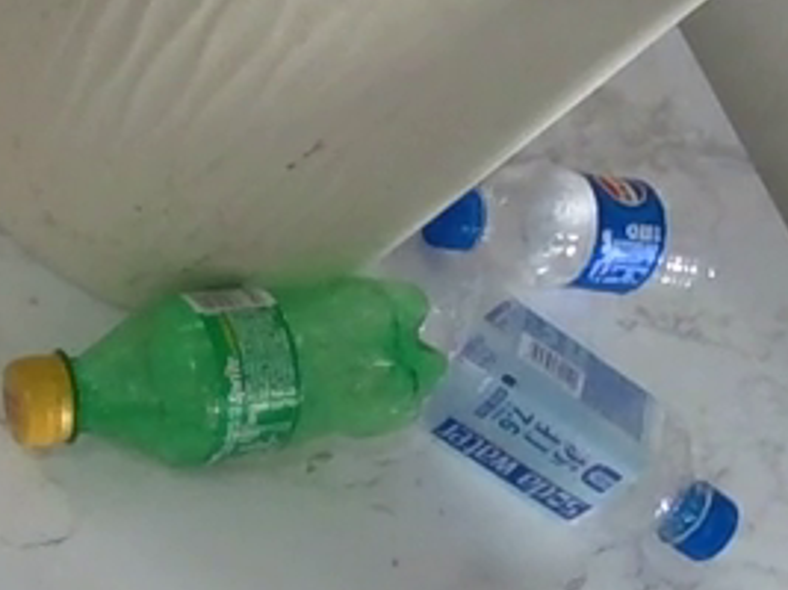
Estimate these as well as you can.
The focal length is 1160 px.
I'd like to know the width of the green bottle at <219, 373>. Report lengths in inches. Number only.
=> 2.2
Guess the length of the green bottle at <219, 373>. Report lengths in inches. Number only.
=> 6.1
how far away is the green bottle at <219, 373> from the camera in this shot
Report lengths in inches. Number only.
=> 15.3
